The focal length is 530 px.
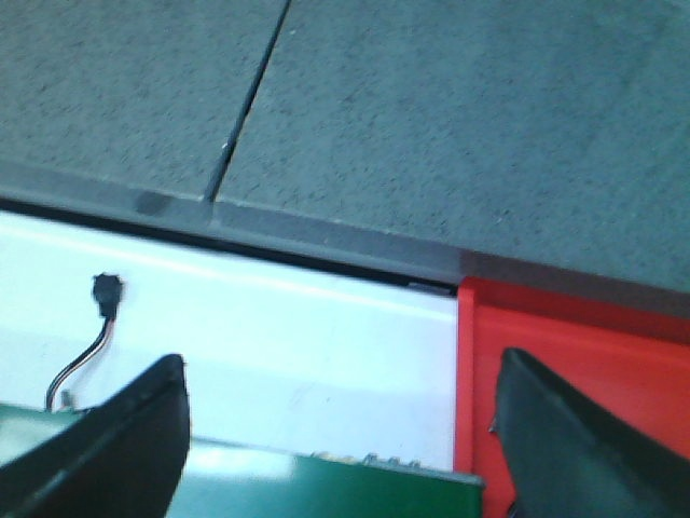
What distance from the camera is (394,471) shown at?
0.337 metres

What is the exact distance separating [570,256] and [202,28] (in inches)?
15.72

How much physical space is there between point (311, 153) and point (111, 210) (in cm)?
18.7

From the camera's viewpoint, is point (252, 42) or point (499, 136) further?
point (252, 42)

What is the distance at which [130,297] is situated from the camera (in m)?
0.462

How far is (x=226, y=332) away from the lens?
45.2 centimetres

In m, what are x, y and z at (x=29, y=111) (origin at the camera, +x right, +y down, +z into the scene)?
(-0.258, -0.112, 0.443)

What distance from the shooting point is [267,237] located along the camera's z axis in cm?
47.0

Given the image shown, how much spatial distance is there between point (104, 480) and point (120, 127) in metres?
0.417

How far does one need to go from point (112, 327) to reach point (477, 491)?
30.9 cm

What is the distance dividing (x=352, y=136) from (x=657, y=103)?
1.023 ft

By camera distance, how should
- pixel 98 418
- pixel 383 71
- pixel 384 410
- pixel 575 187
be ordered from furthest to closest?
pixel 383 71 → pixel 575 187 → pixel 384 410 → pixel 98 418

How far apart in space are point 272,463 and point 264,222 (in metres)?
0.181

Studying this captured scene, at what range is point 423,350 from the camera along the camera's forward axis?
1.507 ft

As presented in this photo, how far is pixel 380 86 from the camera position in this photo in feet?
1.650

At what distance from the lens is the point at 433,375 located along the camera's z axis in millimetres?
448

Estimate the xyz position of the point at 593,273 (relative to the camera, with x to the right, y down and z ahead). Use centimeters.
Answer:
(19.2, 2.0, 40.7)

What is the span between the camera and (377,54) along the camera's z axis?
0.529 metres

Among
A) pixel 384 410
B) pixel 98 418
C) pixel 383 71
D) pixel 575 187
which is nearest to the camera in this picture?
pixel 98 418

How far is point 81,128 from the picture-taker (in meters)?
0.438

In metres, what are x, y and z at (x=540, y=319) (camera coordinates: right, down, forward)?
(0.180, 0.066, 0.483)

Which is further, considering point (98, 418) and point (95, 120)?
point (95, 120)

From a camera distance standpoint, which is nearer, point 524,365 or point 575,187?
point 524,365
